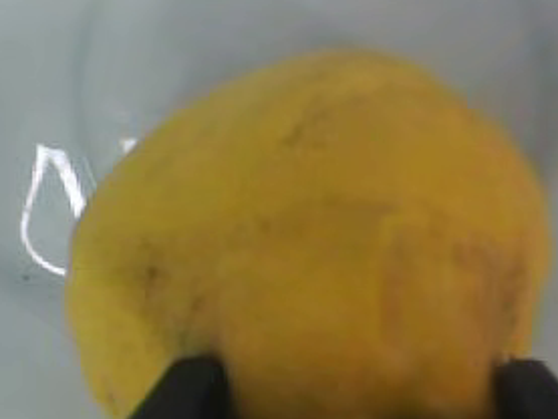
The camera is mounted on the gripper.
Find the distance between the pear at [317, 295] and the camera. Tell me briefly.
Its depth is about 10.8 cm.
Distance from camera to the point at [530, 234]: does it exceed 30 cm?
No.
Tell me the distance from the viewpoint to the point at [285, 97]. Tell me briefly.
Roughly 13.5 cm.
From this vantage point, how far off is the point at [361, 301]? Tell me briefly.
Around 10.6 cm.
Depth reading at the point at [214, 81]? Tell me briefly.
19.0 cm.
